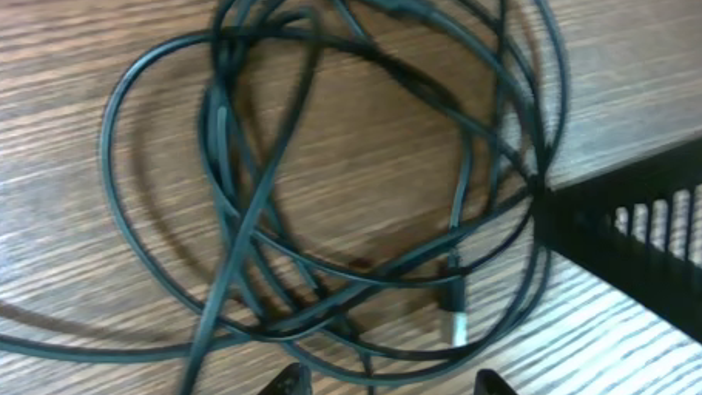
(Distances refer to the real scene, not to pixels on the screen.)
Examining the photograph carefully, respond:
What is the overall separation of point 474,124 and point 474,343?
3.32 inches

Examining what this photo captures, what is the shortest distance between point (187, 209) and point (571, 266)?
0.494 feet

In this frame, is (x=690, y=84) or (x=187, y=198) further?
(x=690, y=84)

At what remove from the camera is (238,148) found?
0.168 meters

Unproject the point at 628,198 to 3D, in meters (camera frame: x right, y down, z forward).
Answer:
(0.075, 0.000, 0.128)

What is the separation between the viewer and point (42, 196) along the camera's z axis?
0.508ft

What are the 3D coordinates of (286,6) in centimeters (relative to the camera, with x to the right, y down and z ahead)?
(-2.1, -6.3, 17.1)

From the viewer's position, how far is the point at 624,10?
0.206 meters

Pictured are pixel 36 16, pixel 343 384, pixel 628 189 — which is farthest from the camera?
pixel 343 384

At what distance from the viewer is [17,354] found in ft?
0.504

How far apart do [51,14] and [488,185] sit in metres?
0.152

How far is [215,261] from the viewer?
167mm

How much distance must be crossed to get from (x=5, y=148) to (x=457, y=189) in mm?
143

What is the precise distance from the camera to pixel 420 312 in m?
0.185

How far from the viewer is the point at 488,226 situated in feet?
0.626

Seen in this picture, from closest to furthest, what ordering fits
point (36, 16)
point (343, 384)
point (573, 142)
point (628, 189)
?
point (628, 189) → point (36, 16) → point (343, 384) → point (573, 142)

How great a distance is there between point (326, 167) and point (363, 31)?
4.9 cm

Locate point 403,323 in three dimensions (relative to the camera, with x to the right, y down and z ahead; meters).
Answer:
(0.020, 0.047, 0.183)

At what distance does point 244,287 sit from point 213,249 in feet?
0.053

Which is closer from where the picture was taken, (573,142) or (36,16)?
(36,16)

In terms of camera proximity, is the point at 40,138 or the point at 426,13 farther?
the point at 426,13

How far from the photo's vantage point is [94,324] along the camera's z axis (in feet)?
0.520

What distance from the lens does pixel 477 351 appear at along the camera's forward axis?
188 mm
